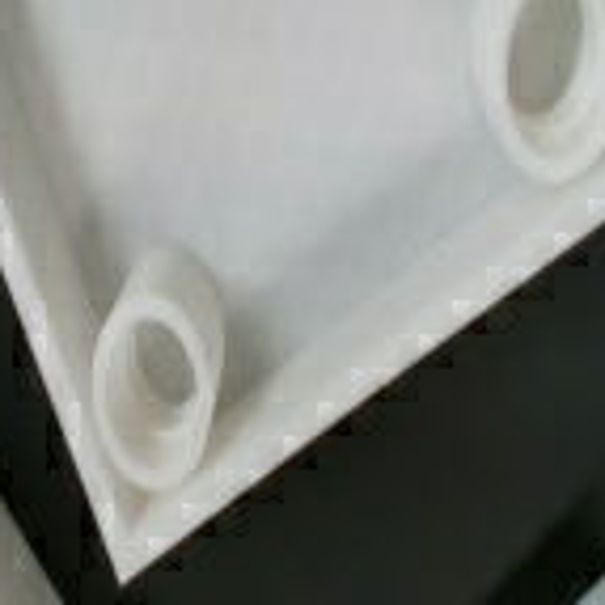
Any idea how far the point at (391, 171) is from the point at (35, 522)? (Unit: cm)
~13.5cm.
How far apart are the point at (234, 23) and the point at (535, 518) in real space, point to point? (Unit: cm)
~12.9cm.
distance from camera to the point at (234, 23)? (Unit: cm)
~19.1cm.
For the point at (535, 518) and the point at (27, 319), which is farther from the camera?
The point at (535, 518).
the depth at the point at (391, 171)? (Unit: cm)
~19.7cm.
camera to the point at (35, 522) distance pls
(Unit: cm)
~22.4cm.
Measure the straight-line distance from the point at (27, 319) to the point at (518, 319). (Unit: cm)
~14.3cm.
